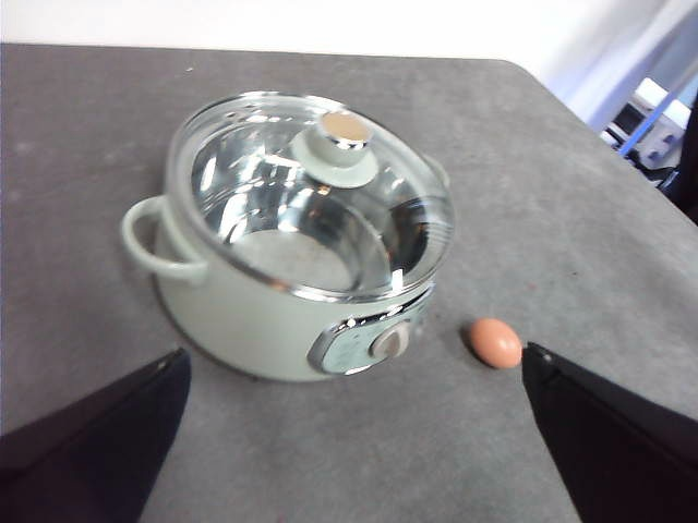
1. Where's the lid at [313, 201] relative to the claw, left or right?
left
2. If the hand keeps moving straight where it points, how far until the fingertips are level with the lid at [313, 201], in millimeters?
roughly 387 millimeters
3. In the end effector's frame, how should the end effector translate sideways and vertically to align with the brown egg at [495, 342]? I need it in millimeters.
right by 142 millimeters, down by 185 millimeters
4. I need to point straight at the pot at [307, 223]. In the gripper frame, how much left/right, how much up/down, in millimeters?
left by 54 millimeters, down by 75 millimeters
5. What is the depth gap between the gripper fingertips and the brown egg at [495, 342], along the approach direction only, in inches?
roughly 13.1 inches
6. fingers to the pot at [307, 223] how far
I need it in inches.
roughly 16.0 inches
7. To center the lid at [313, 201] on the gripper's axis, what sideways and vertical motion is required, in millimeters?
left by 45 millimeters, down by 48 millimeters
